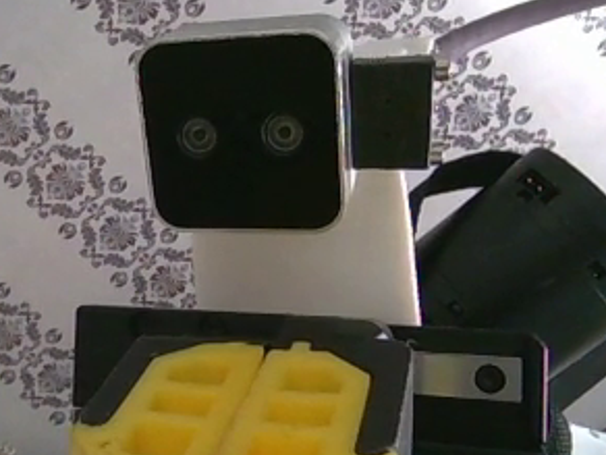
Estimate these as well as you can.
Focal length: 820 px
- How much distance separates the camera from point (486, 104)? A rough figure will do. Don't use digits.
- Six hundred seventy-two millimetres.
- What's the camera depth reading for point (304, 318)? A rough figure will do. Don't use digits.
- One hundred seventy-one millimetres.
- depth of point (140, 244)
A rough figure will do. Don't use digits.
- Six hundred fifty millimetres.
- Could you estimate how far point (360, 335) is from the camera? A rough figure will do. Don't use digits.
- One hundred sixty-one millimetres.
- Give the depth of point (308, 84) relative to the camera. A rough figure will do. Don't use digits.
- One hundred sixty-four millimetres.
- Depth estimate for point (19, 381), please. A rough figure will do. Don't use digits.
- Six hundred seventy-one millimetres.
